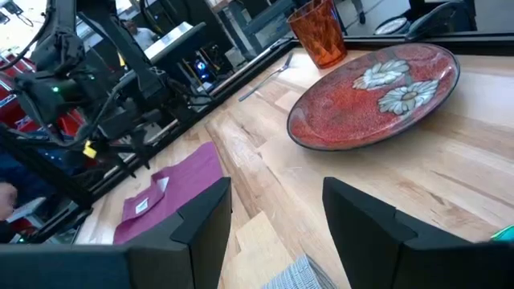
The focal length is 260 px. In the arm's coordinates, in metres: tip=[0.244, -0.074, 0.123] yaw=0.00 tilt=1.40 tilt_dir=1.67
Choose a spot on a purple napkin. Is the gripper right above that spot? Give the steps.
Purple napkin: at (181, 181)
Spot straight below the gripper: below the image
Offset right in the image ≈ -0.266 m
Offset up in the image ≈ 0.316 m
Image right, in the arm's axes = (cos(yaw), sin(yaw)) = (cos(0.00), sin(0.00)) = (1.000, 0.000)
Image up, in the arm's axes = (-sin(yaw), cos(yaw)) = (0.000, 1.000)
Move = offset right × image right + offset up × image up = -0.266 × (1.000, 0.000) + 0.316 × (0.000, 1.000) = (-0.266, 0.316) m
New position = tip + move = (0.244, -0.074) + (-0.266, 0.316) = (-0.022, 0.242) m
Length of the move = √((-0.266)² + 0.316²) = 0.413 m
Lined up (within 0.02 m)? 0.413 ≥ 0.02, so no
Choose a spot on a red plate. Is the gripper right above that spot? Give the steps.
Red plate: at (379, 93)
Spot straight below the gripper: below the image
Offset right in the image ≈ 0.108 m
Offset up in the image ≈ 0.250 m
Image right, in the arm's axes = (cos(yaw), sin(yaw)) = (cos(0.00), sin(0.00)) = (1.000, 0.000)
Image up, in the arm's axes = (-sin(yaw), cos(yaw)) = (0.000, 1.000)
Move = offset right × image right + offset up × image up = 0.108 × (1.000, 0.000) + 0.250 × (0.000, 1.000) = (0.108, 0.250) m
New position = tip + move = (0.244, -0.074) + (0.108, 0.250) = (0.352, 0.176) m
Length of the move = √(0.108² + 0.250²) = 0.272 m
Lined up (within 0.02 m)? 0.272 ≥ 0.02, so no
